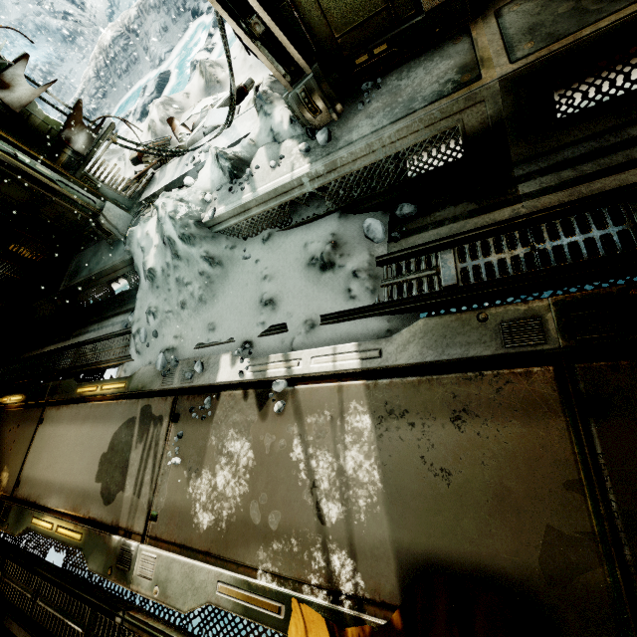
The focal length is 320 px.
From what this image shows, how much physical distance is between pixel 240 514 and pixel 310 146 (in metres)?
3.47

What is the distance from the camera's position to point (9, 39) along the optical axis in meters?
20.8

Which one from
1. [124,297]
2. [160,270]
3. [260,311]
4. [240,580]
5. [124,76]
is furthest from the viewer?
[124,76]

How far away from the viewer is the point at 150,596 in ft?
9.09

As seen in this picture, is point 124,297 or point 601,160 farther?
point 124,297

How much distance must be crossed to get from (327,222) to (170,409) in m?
2.71

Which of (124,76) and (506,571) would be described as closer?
(506,571)

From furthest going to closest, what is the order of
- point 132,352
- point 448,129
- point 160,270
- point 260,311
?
point 132,352 → point 160,270 → point 260,311 → point 448,129

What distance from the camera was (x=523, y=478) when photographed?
177cm

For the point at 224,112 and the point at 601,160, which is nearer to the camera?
the point at 601,160

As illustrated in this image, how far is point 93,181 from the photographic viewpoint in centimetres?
488

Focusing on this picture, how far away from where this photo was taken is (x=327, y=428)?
2.50 m

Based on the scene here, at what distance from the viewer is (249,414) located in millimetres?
2980

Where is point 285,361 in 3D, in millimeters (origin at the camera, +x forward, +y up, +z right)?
(2922, -397, -306)

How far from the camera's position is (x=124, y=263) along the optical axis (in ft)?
15.8

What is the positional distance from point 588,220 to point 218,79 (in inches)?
276

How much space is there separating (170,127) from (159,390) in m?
5.36

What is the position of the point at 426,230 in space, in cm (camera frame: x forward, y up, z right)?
(268, 74, 91)

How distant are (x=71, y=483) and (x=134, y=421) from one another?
1.35 metres

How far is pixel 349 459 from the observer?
2.32 m

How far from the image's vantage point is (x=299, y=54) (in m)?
2.82

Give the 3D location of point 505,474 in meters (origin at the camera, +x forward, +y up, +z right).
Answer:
(1.81, -0.89, 1.06)

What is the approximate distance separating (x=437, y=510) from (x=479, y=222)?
2.04 meters
